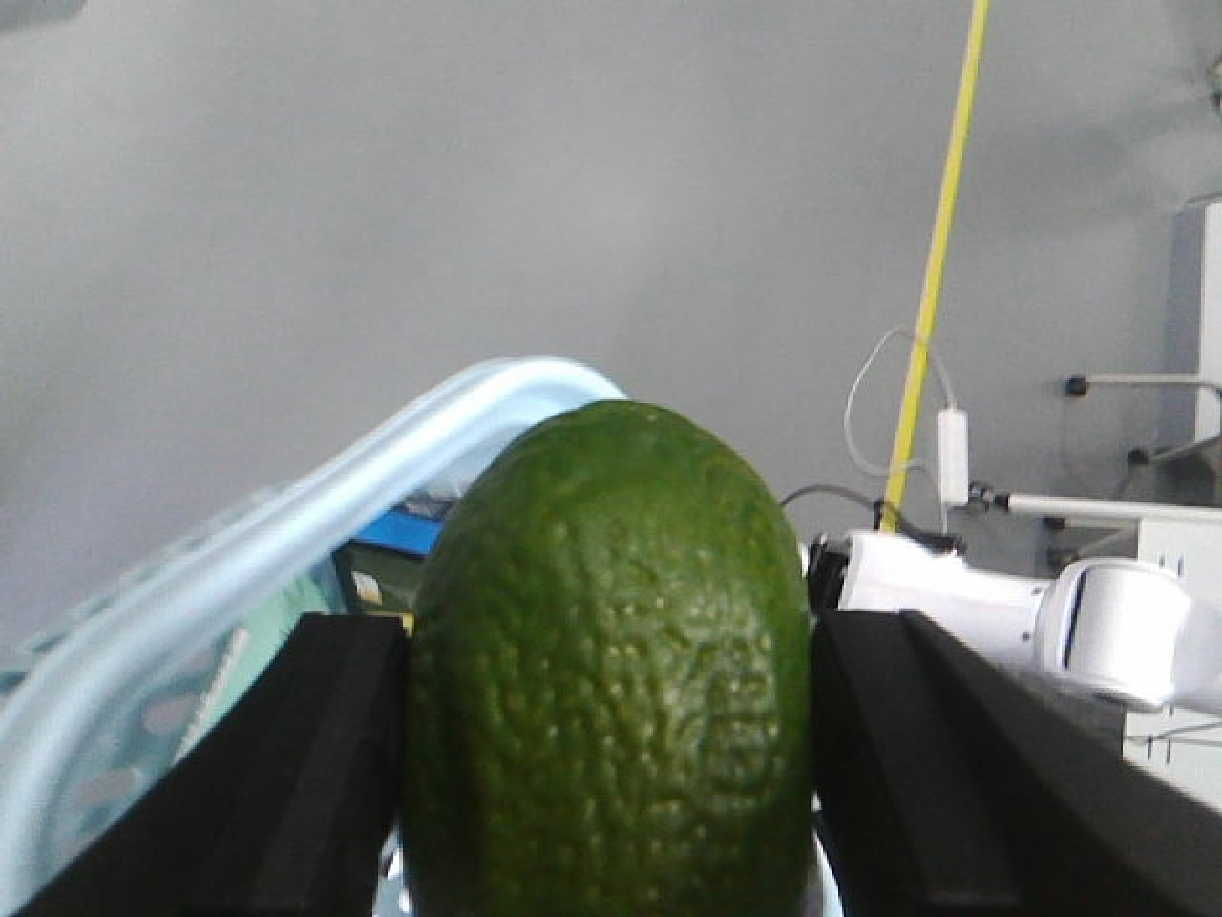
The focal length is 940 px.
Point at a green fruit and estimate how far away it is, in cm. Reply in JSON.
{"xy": [608, 682], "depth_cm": 9.7}
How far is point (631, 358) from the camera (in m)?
1.59
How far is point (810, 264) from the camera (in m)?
2.00
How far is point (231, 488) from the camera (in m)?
1.10
